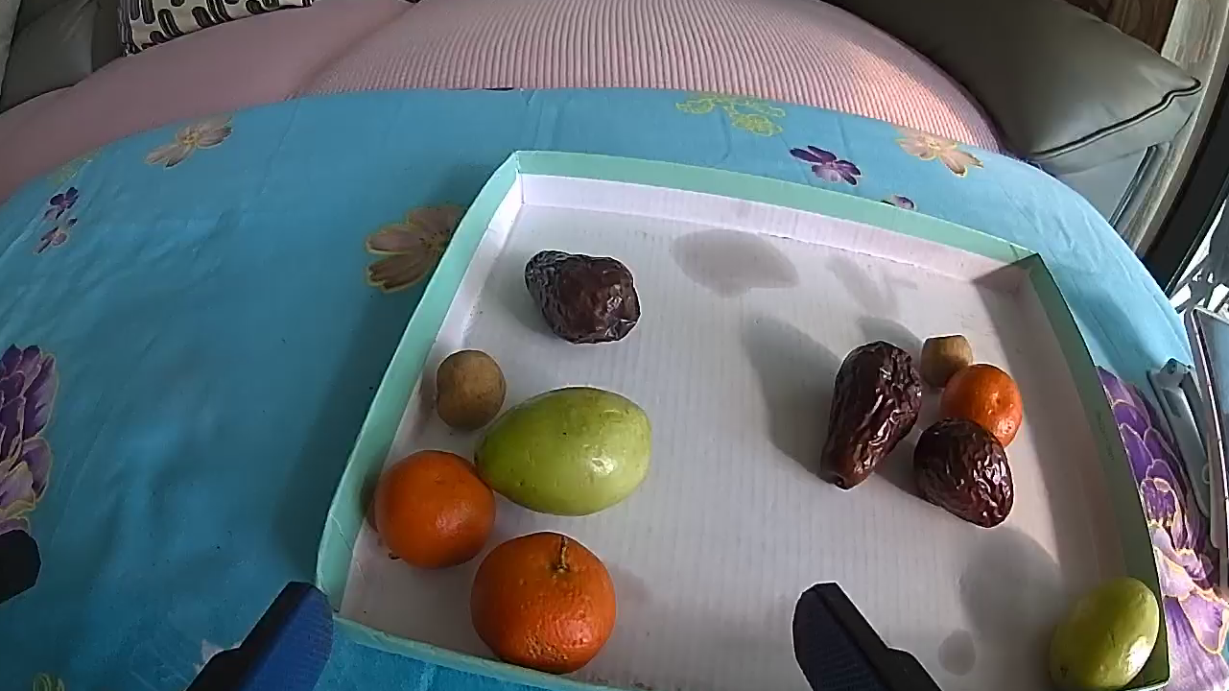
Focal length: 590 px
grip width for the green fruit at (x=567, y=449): 5 centimetres
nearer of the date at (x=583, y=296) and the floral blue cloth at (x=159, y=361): the date
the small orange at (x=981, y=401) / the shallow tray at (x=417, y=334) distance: 21 centimetres
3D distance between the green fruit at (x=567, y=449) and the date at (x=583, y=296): 7 centimetres
